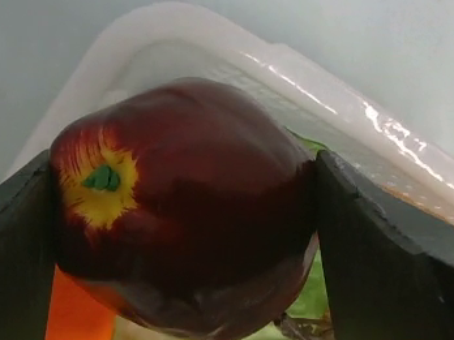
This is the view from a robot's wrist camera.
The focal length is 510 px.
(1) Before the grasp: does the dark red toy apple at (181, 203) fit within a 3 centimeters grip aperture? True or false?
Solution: False
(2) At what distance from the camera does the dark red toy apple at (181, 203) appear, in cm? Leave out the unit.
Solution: 11.6
